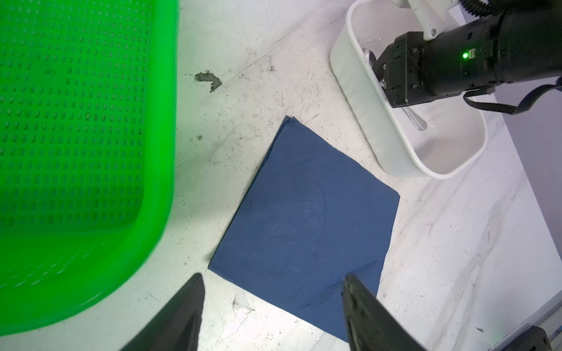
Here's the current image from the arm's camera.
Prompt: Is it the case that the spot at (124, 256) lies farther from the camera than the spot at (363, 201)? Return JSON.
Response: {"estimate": false}

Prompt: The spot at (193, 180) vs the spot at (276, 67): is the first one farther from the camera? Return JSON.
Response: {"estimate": false}

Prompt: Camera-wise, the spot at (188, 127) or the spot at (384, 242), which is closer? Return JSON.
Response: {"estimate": "spot at (188, 127)"}

